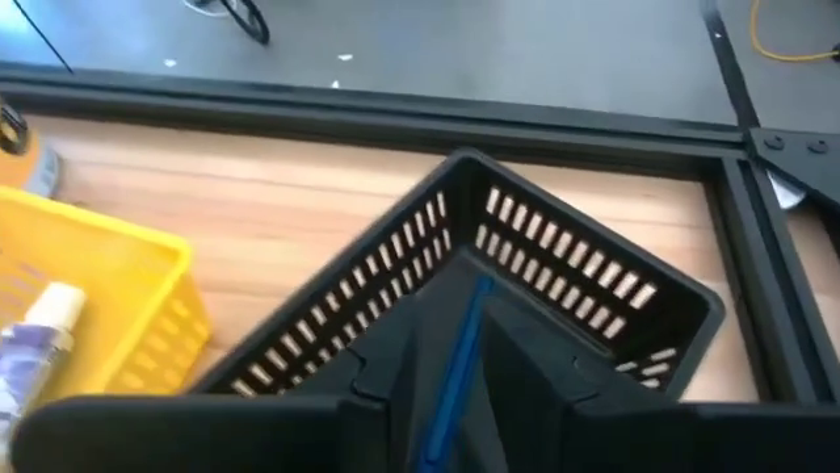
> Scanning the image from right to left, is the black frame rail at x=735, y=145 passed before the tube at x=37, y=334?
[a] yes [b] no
[a] yes
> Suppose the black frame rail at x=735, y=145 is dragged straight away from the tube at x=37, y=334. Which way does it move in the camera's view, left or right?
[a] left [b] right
[b] right
